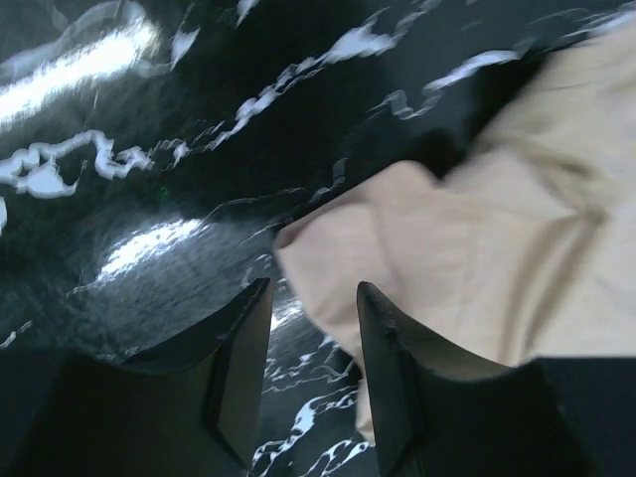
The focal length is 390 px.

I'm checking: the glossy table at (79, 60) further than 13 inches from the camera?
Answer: no
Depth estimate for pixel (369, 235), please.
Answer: 8.8 inches
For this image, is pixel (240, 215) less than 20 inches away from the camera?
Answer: yes
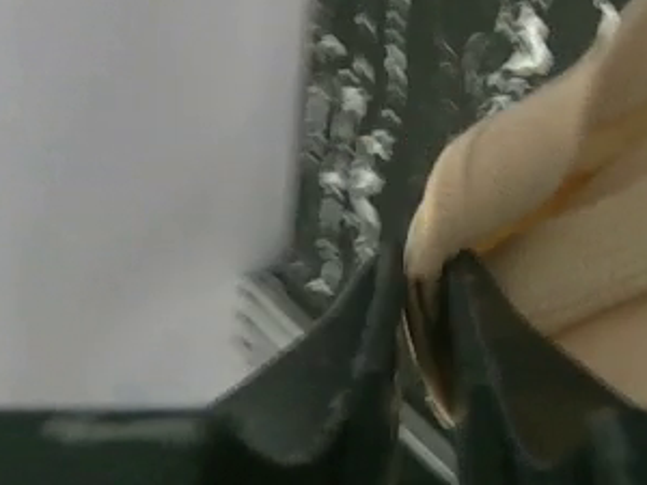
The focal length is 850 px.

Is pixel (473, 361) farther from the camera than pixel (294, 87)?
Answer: no
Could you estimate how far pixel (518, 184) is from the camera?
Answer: 5.6 inches
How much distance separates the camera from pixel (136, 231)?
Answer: 29.8 inches
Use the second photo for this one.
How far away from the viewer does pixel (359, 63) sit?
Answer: 24.7 inches
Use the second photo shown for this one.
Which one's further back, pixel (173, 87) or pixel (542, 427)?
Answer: pixel (173, 87)
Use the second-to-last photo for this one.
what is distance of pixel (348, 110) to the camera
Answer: 7.8 inches
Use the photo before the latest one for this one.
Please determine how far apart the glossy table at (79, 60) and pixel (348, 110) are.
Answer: 4.8 inches
